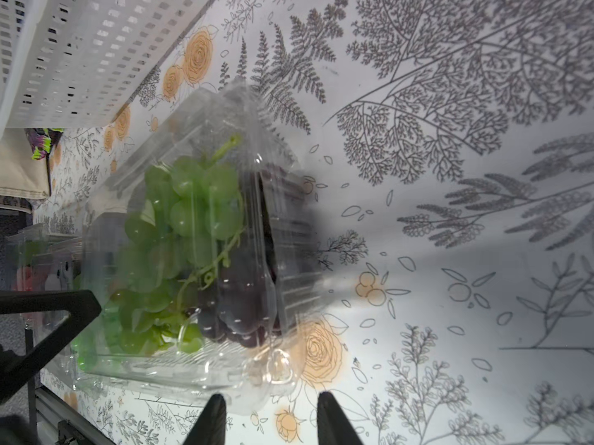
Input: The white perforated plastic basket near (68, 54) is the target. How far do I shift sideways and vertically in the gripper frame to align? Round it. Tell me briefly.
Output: Shift 16 cm left and 12 cm up.
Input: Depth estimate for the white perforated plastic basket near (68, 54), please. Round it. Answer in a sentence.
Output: The z-distance from the camera to the white perforated plastic basket is 22 cm.
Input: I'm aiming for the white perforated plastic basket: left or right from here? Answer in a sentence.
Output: To reach the white perforated plastic basket, the hand has to go left.
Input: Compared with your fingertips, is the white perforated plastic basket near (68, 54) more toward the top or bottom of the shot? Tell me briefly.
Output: The white perforated plastic basket near (68, 54) is nearer the top of the shot than the fingertips.
